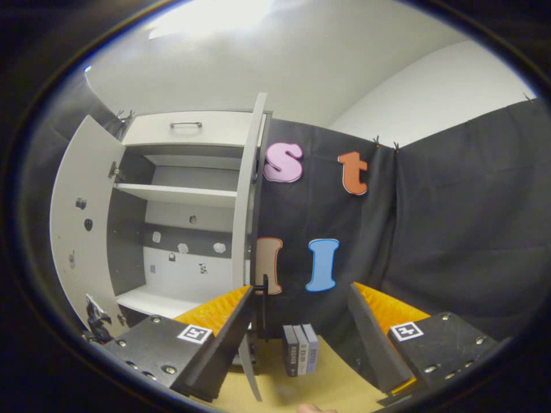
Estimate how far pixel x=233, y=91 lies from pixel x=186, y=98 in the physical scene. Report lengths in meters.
0.599 m

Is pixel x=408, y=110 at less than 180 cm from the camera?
yes

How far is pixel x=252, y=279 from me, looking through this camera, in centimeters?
40.8 cm

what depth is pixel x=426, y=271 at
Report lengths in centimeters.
54.4 cm

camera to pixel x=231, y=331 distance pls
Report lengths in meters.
0.084 m

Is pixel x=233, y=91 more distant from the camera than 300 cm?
no

